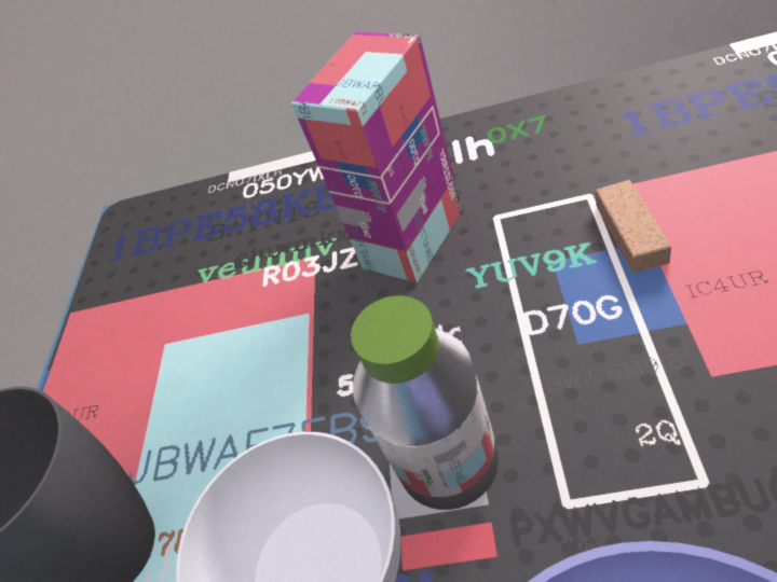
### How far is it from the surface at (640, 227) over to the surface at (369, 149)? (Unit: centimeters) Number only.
15.5

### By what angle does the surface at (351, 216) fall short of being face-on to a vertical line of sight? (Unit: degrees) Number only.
90

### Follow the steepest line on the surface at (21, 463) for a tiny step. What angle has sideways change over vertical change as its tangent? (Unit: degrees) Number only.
7

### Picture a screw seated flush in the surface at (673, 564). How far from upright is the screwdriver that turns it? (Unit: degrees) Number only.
72

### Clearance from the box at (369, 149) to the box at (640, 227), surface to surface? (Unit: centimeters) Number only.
8.2

